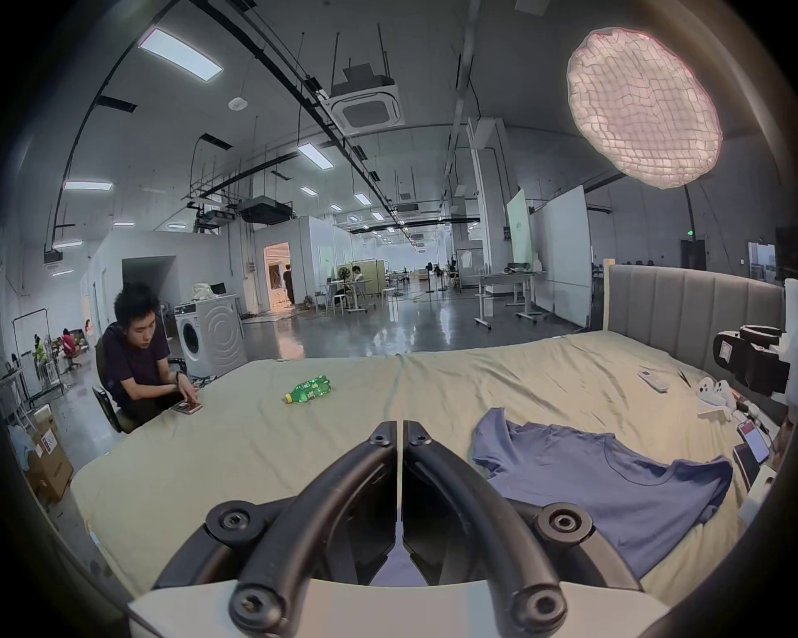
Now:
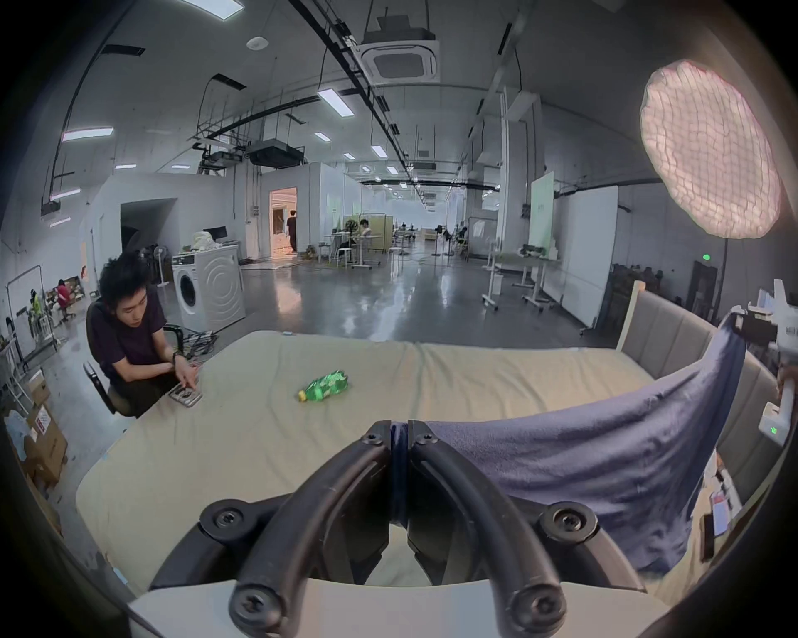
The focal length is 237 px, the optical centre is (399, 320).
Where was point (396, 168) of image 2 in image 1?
[381, 214]
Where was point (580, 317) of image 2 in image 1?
[574, 320]
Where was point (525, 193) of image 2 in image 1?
[504, 216]
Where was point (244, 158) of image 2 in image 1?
[236, 216]
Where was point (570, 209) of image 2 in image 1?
[546, 220]
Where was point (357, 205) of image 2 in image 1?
[349, 254]
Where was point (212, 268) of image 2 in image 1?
[213, 316]
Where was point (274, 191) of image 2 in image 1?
[267, 247]
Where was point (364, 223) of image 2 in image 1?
[356, 269]
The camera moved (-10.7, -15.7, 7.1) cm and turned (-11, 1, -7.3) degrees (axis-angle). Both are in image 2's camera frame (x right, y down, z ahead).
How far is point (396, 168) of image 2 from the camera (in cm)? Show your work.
Match in image 1: (381, 214)
Lens distortion: too large to triangulate
Estimated depth ≈ 653.5 cm
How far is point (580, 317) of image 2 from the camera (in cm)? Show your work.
Match in image 1: (574, 320)
Lens distortion: too large to triangulate
Estimated depth ≈ 256.0 cm
